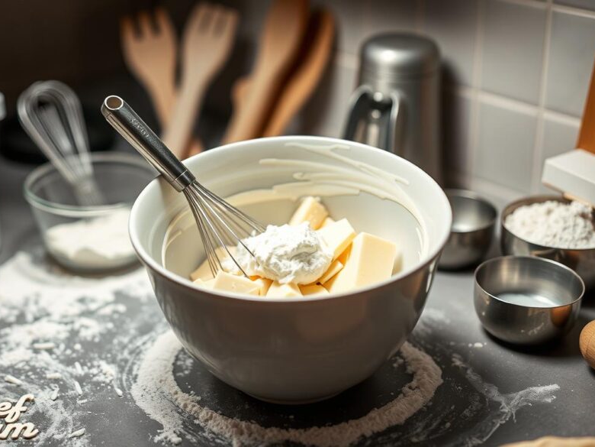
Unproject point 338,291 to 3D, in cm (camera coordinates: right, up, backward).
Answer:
(4, -7, -75)

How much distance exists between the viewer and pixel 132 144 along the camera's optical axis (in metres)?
0.75

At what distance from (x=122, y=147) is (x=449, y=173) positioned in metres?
0.54

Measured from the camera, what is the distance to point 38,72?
4.42 feet

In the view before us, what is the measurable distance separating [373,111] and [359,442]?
487mm

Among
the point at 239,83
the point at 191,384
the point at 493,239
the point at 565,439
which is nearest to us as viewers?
the point at 565,439

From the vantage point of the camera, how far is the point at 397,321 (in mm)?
669

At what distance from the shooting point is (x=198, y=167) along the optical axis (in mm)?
803

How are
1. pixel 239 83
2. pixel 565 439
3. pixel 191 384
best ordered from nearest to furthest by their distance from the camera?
1. pixel 565 439
2. pixel 191 384
3. pixel 239 83

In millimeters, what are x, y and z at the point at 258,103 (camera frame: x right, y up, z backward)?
(-58, 181, -1168)

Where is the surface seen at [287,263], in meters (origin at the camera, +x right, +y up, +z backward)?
(-0.01, -0.04, -0.73)

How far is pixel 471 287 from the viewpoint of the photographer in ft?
3.09

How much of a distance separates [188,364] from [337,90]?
56 cm

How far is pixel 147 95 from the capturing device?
4.70 feet

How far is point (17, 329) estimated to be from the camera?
34.6 inches

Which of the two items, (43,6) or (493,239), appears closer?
(493,239)

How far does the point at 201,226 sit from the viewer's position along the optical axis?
0.79 metres

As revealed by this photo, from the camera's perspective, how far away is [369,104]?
104 cm

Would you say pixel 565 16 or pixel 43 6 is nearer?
pixel 565 16

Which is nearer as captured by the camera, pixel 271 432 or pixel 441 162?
pixel 271 432

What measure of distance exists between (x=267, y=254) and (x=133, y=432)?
0.21 metres

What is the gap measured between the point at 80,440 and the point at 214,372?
0.47ft

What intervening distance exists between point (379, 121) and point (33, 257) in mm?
500
